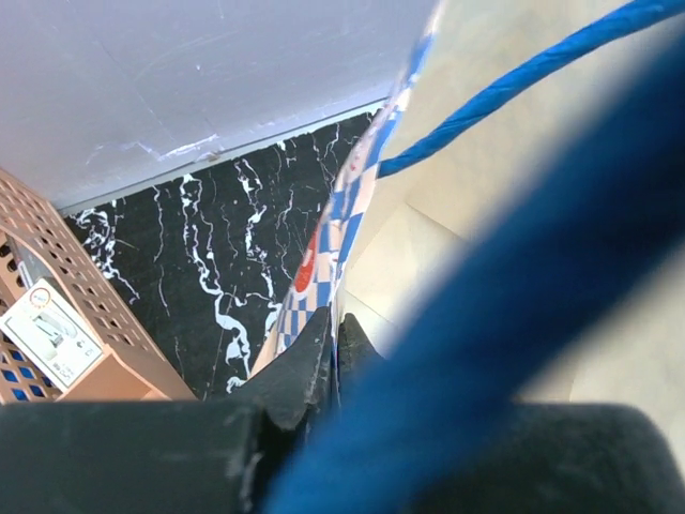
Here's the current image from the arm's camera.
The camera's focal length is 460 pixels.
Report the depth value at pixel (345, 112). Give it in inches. 19.0in
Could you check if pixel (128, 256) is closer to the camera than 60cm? yes
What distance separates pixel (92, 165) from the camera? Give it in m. 0.478m
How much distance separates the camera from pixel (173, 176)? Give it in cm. 49.0cm
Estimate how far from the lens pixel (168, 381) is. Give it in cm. 37.2cm
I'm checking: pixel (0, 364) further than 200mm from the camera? yes
